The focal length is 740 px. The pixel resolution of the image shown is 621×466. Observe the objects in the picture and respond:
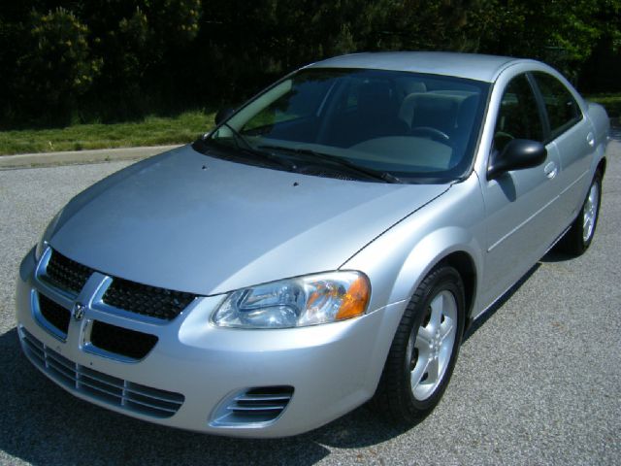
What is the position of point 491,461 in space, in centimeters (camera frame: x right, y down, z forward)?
(77, 97, 312)

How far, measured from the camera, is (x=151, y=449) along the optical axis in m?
3.11

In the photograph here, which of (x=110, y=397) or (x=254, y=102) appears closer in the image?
(x=110, y=397)

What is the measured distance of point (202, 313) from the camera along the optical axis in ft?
8.98

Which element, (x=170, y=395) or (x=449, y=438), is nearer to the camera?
(x=170, y=395)

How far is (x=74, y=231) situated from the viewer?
10.9 feet

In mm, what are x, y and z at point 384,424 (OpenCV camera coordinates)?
(337, 870, 3342)

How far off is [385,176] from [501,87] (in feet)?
3.48

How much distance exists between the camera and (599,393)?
12.3ft

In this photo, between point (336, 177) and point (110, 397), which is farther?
point (336, 177)

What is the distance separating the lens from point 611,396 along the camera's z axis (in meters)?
3.70

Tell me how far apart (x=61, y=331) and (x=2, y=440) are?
1.89ft

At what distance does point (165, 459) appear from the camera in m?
3.04

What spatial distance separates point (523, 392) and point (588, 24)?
16.4 meters

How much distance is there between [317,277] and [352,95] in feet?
6.01

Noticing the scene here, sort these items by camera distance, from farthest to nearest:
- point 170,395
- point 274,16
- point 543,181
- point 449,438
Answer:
point 274,16
point 543,181
point 449,438
point 170,395

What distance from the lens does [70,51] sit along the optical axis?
34.8 feet

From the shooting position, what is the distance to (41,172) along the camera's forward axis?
834cm

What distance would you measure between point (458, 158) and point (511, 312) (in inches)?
57.0

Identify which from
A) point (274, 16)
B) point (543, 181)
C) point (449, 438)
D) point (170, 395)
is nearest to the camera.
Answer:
point (170, 395)

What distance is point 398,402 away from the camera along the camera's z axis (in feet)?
10.4

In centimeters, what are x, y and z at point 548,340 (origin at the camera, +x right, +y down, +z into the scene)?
(141, 63, 435)

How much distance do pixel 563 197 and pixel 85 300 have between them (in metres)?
3.25
